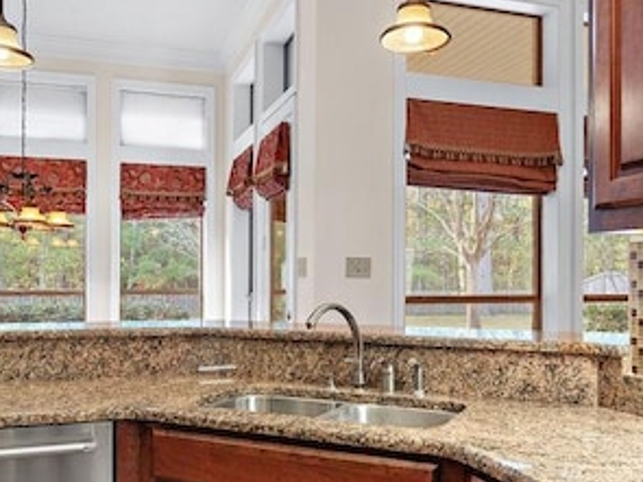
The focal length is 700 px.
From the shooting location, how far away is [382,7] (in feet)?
13.6

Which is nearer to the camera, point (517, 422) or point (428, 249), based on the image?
point (517, 422)

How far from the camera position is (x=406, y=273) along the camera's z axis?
4.24 metres

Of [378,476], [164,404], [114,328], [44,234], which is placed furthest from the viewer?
[44,234]

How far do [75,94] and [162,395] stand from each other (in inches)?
194

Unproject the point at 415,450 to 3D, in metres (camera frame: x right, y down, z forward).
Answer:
(0.22, 0.49, 1.59)

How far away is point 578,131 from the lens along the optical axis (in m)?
4.63

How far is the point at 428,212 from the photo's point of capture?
14.5ft

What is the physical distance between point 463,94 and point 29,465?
3.41 metres

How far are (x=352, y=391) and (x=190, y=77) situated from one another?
5.10 m

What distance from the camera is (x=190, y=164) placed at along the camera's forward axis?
6705 millimetres

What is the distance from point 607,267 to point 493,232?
3.03 ft

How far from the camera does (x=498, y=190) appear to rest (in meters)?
4.46

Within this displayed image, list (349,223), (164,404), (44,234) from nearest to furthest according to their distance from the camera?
1. (164,404)
2. (349,223)
3. (44,234)

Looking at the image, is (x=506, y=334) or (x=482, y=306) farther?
(x=482, y=306)

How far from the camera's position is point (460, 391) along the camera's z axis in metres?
2.18

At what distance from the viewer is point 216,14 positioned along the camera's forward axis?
572 cm

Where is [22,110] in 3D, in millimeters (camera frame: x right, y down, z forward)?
(-2632, -1133, 6190)

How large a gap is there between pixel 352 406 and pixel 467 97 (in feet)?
9.03

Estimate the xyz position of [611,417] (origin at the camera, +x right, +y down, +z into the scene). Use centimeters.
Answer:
(75, 46, 180)

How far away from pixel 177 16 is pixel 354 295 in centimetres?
305

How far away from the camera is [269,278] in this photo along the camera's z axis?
5.40 metres

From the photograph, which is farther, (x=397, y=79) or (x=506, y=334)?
(x=397, y=79)
